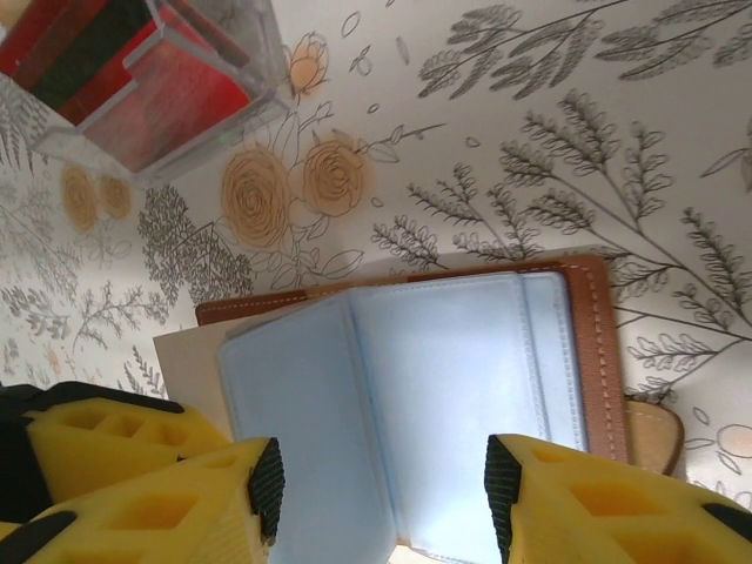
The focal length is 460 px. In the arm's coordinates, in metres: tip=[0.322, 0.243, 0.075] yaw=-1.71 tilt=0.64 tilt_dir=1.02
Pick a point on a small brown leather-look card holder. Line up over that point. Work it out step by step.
Small brown leather-look card holder: pixel (583, 270)
Going straight down, the gripper lands at: (490, 365)
Offset right in the image ≈ 0.025 m
Offset up in the image ≈ 0.032 m
Image right, in the arm's axes = (cos(yaw), sin(yaw)) = (cos(-1.71), sin(-1.71)) = (-0.139, -0.990)
Image up, in the arm's axes = (-sin(yaw), cos(yaw)) = (0.990, -0.139)
Move = offset right * image right + offset up * image up = 0.025 * (-0.139, -0.990) + 0.032 * (0.990, -0.139) = (0.028, -0.029) m
New position = tip + move = (0.322, 0.243) + (0.028, -0.029) = (0.350, 0.214) m
Distance to move = sqrt(0.028^2 + (-0.029)^2) = 0.040 m
Lined up before the move (within 0.02 m)? 0.040 >= 0.02, so no
